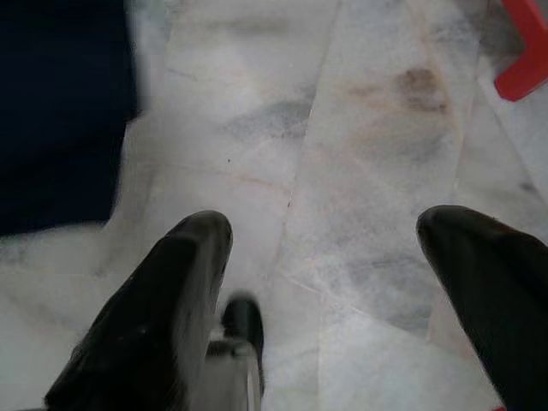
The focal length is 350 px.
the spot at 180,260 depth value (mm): 68
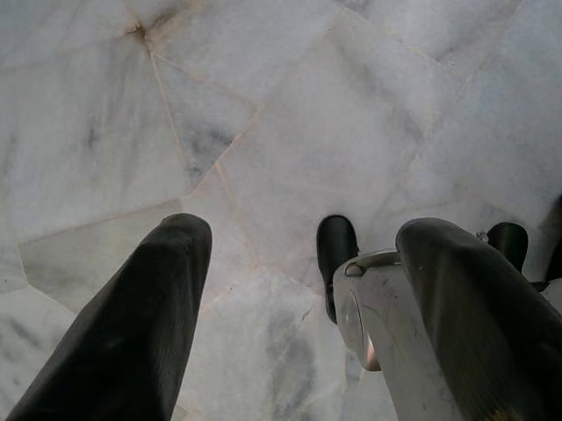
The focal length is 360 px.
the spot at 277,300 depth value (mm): 635
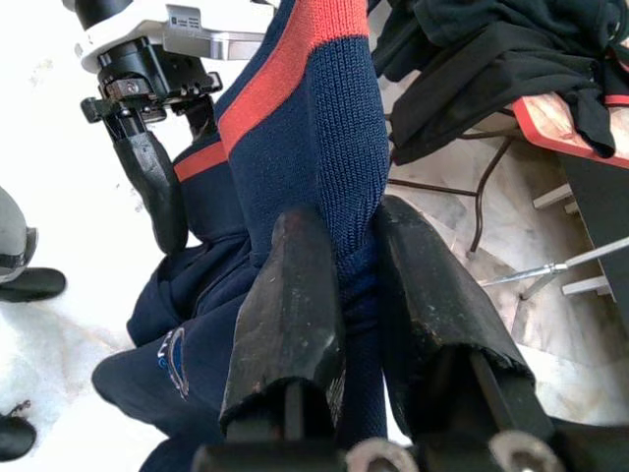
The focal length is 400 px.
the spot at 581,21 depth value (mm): 672
